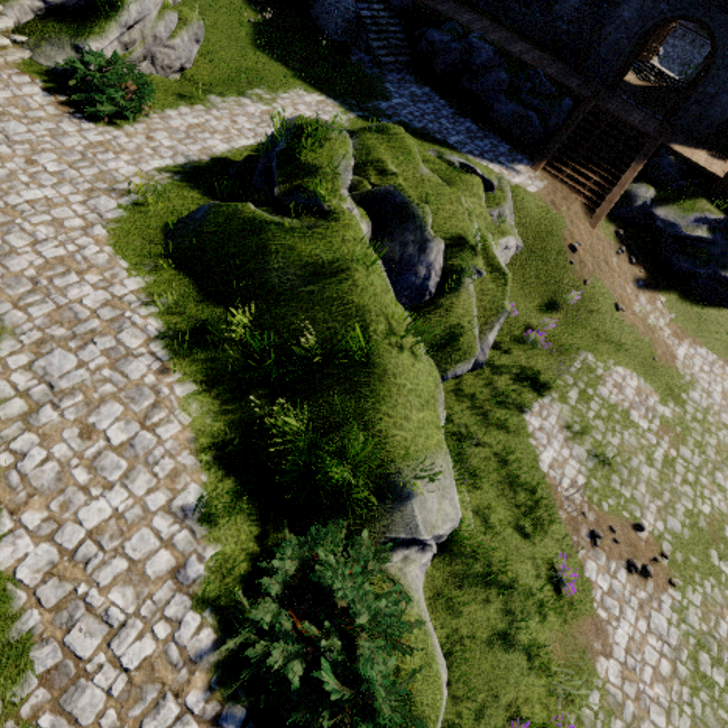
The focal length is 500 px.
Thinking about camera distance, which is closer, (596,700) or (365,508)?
(365,508)

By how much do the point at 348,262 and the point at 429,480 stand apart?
397cm

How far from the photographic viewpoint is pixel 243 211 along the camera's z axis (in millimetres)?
9271

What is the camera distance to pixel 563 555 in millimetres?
11430

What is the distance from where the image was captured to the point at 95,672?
5.72 metres

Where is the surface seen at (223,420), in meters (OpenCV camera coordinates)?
(-2.14, 0.81, 7.71)

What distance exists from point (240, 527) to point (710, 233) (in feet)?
67.3

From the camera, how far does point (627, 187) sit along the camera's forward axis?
62.2 ft

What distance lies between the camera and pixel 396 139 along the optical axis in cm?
1437

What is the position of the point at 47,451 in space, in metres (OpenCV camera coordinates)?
(-4.00, 1.07, 6.42)

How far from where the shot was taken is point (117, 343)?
7547 mm

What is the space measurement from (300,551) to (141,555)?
6.44ft

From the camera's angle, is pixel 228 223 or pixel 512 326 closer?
pixel 228 223

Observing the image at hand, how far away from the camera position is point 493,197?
1594 cm

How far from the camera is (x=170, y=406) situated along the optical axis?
735cm

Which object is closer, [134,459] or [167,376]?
[134,459]

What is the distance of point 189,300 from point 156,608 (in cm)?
475

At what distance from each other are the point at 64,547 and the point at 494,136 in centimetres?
1954

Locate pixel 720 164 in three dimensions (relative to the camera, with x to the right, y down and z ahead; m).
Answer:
(14.71, -8.30, 19.91)

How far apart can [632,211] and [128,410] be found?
19117mm

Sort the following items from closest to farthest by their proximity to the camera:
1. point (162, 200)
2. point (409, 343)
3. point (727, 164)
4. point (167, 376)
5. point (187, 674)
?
point (187, 674)
point (167, 376)
point (409, 343)
point (162, 200)
point (727, 164)

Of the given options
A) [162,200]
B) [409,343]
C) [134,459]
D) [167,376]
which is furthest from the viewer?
[162,200]

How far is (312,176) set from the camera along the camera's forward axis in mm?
10669
